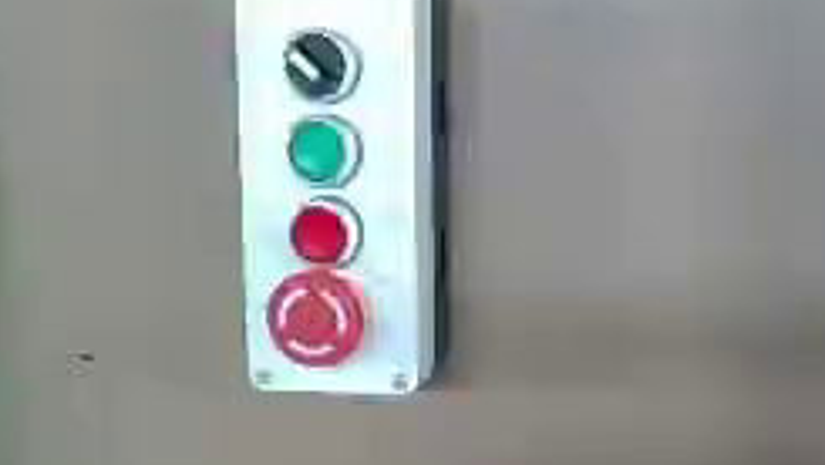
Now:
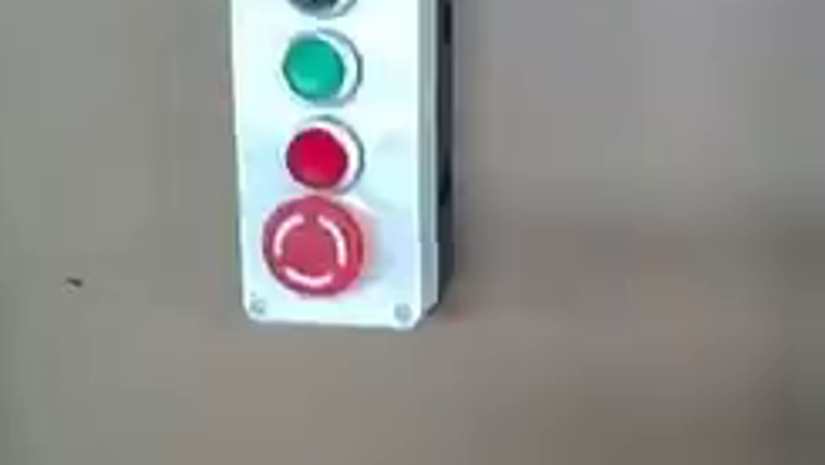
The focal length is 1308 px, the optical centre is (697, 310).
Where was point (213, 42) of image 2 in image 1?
[222, 128]
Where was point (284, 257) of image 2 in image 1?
[287, 329]
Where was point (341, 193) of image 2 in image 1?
[342, 268]
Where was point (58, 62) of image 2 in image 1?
[76, 149]
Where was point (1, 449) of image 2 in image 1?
out of view
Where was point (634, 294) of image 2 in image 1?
[623, 364]
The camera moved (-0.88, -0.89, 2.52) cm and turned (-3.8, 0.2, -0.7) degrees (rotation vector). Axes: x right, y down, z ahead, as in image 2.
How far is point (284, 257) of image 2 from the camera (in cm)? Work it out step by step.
In image 1: (287, 329)
Lens distortion: small
Without the rotation = (287, 329) rotated by (3.8, -0.2, 0.7) degrees = (282, 237)
Disparity in y = 237 - 257 = -20 px
Pixels from centre = 237 - 310 = -73 px
Depth = (focal length * move down - pixels from centre * move ahead) / disparity = (1308 * (-0.89) - (-73) * 2.52) / (-20) = (-1164.12 - (-183.96)) / (-20) = -980.16 / (-20) = 49.0 cm
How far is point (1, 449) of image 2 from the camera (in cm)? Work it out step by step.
In image 1: out of view, so can't triangulate
Estimated depth ≈ 60.8 cm
